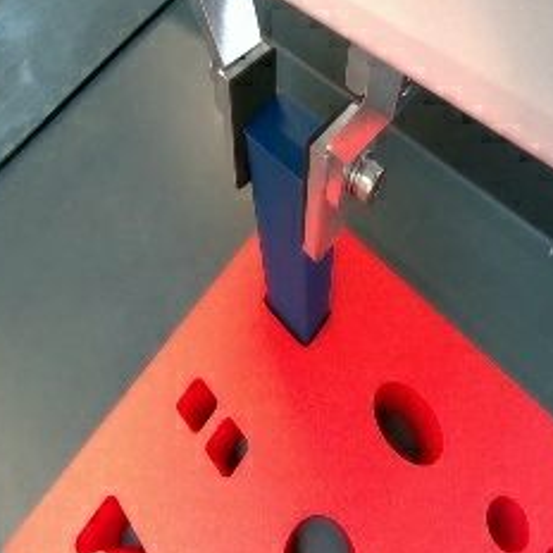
the point at (175, 504) distance to camera	18.8 cm
depth excess of the point at (29, 46) over the point at (1, 280)	4.6 cm
estimated depth of the point at (342, 182)	11.2 cm
camera range to the point at (542, 210)	26.6 cm
range the point at (342, 182) to the point at (175, 504)	15.0 cm
the point at (232, 48) observed depth	12.4 cm
